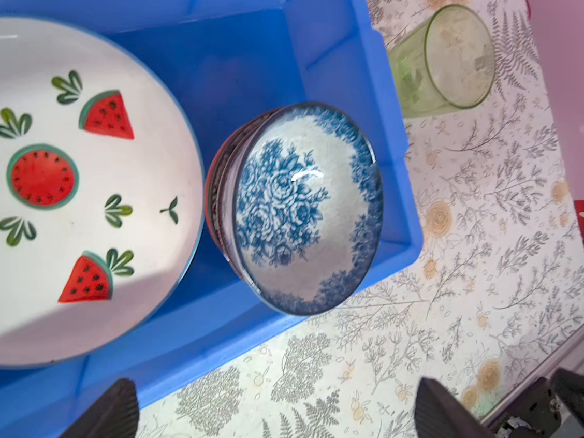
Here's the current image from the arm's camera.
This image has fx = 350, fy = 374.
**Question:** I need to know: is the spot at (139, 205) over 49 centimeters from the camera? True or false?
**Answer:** false

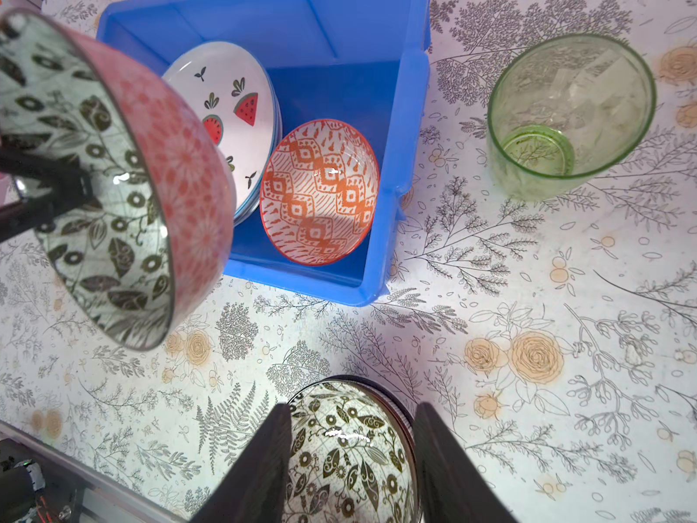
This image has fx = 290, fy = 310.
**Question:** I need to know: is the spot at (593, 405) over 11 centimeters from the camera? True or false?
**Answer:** true

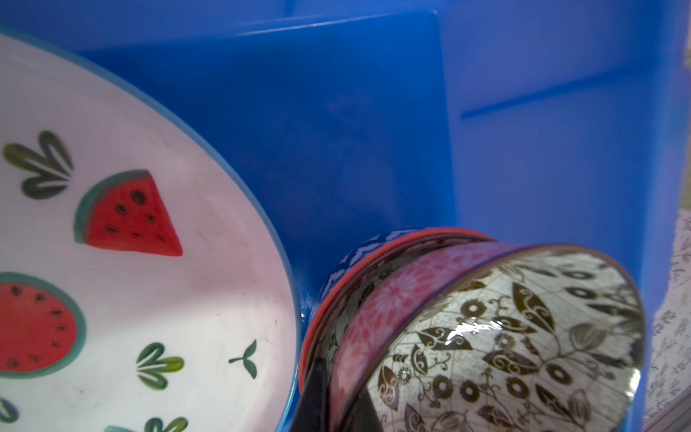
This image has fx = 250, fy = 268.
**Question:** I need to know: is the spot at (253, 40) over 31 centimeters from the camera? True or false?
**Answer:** false

